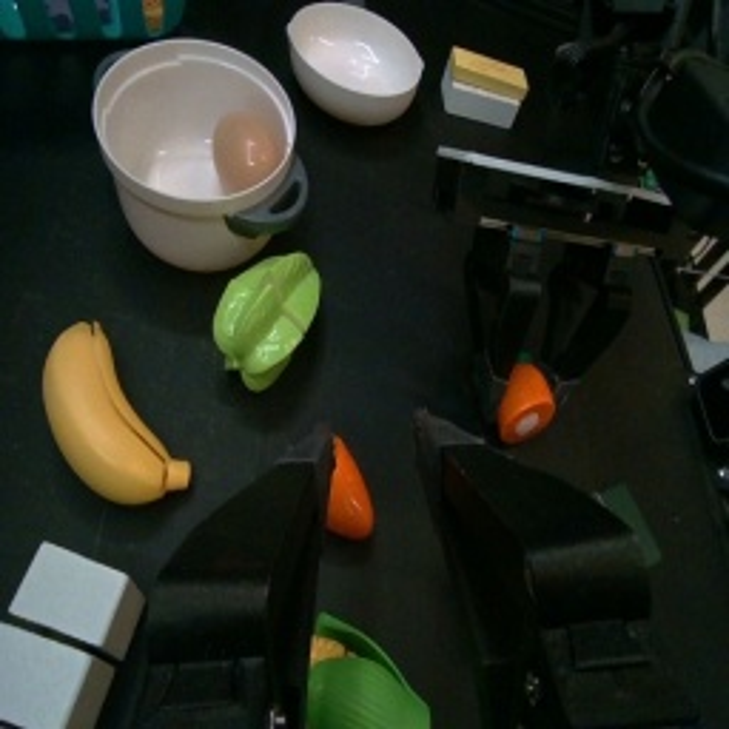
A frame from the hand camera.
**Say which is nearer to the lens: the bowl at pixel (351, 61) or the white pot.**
the white pot

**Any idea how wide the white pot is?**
10.8cm

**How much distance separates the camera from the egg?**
28.4cm

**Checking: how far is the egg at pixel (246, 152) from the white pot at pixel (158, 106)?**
6.2cm

